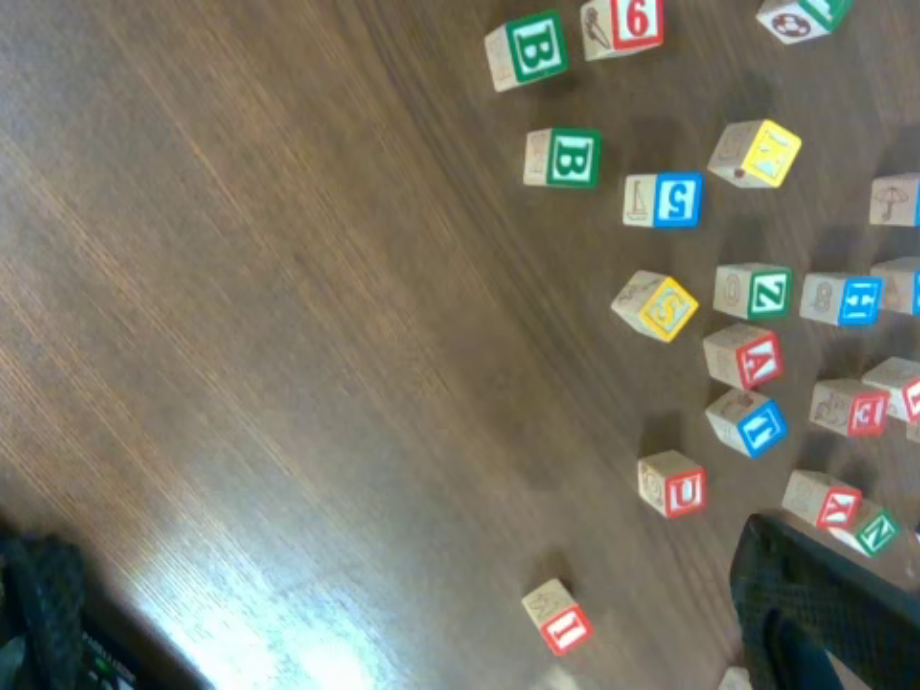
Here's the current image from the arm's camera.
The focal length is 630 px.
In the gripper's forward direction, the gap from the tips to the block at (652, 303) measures 11in.
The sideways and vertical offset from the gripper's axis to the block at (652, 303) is 6in to the right and 3in down.
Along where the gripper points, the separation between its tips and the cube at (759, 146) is 12in.
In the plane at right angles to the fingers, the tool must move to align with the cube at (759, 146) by 8in to the right and 1in up.
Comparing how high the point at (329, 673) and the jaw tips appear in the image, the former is lower.
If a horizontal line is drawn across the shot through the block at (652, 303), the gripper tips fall below it.
